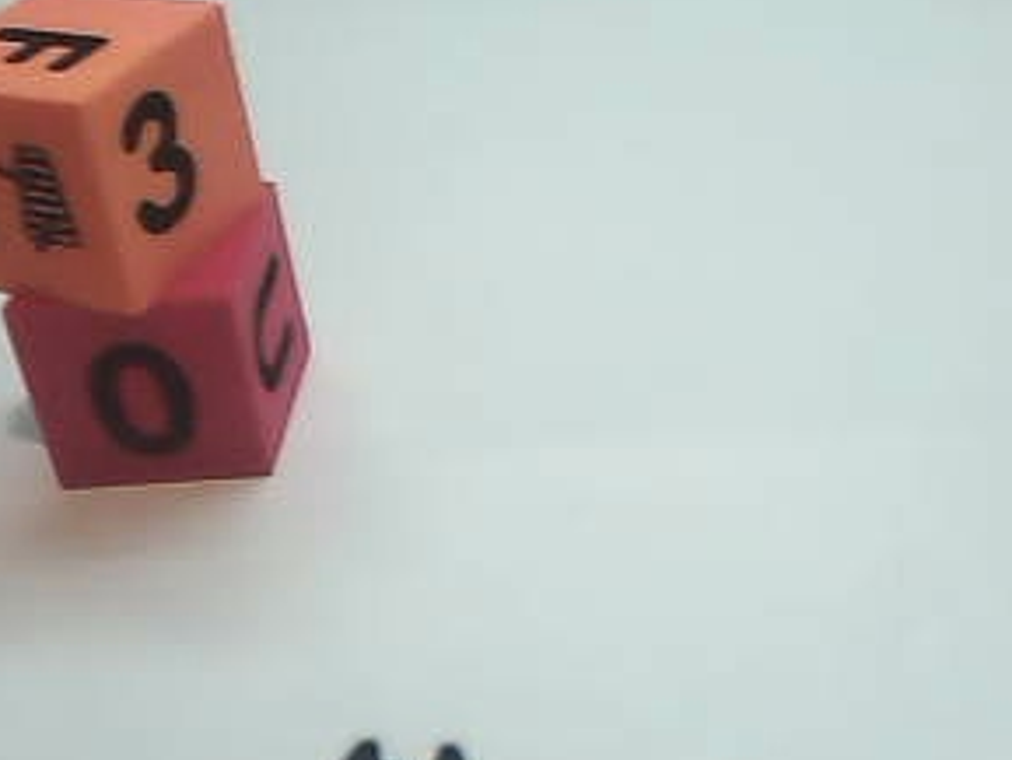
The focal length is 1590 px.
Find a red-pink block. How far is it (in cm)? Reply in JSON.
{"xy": [176, 390], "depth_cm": 35.2}
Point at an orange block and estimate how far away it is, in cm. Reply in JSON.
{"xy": [75, 127], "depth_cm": 31.5}
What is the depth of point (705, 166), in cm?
46.9
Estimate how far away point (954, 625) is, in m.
0.30
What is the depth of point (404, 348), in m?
0.40
